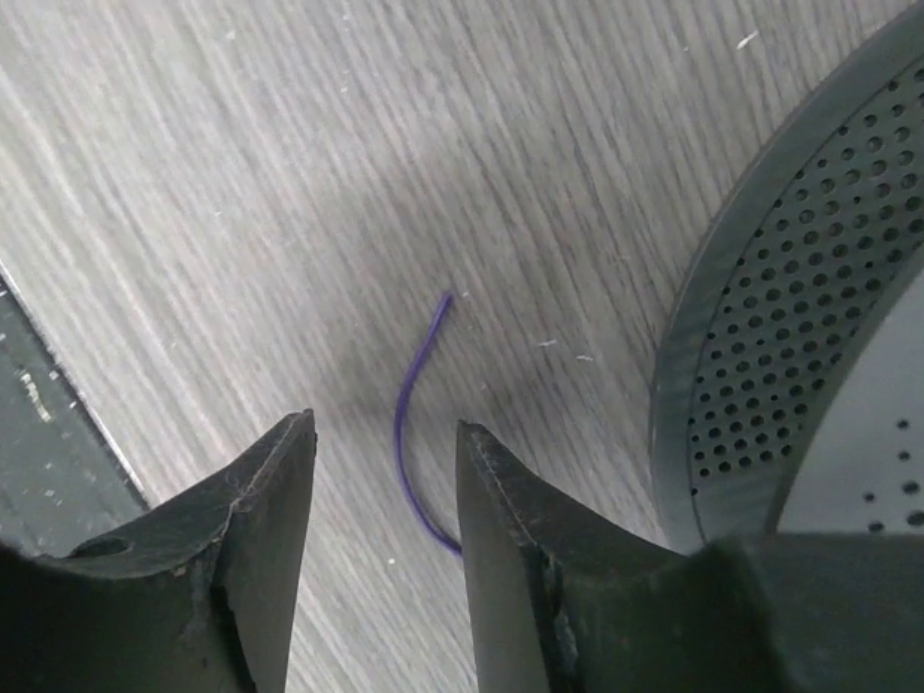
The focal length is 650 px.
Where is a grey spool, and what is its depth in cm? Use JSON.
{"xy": [906, 126], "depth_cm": 11.9}
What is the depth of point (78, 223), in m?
0.156
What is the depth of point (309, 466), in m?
0.138
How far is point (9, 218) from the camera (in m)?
0.158
